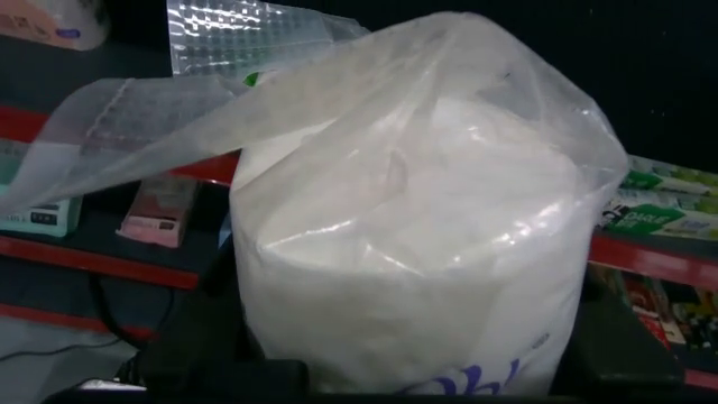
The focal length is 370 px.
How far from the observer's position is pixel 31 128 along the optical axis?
1.253 ft

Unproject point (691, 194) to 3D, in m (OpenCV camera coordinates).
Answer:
(0.412, -0.010, 0.445)

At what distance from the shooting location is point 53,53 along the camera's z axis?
0.43m

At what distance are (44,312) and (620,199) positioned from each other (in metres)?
1.30

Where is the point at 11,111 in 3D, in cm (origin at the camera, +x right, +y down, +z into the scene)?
(-37.3, -9.7, 37.9)

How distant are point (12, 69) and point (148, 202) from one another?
1.244 ft

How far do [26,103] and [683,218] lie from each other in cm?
76.1

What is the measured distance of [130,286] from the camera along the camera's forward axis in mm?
1015

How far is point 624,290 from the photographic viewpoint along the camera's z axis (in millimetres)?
837

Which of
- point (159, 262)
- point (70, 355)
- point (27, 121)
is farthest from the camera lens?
point (70, 355)

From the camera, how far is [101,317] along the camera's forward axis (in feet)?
3.12

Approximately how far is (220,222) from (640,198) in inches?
28.63

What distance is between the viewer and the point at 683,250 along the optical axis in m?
0.45

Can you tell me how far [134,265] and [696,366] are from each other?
1223mm

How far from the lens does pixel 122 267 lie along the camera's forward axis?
0.72m

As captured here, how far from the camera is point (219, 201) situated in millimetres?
802

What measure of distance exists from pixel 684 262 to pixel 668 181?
0.10 m

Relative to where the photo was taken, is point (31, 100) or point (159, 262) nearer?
point (31, 100)

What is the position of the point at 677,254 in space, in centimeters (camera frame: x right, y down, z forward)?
(39.1, 6.4, 44.1)

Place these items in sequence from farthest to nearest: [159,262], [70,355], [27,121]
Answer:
[70,355] → [159,262] → [27,121]

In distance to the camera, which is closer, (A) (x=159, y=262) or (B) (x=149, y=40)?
(B) (x=149, y=40)

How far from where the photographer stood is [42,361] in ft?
3.21

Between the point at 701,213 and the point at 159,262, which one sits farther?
the point at 159,262
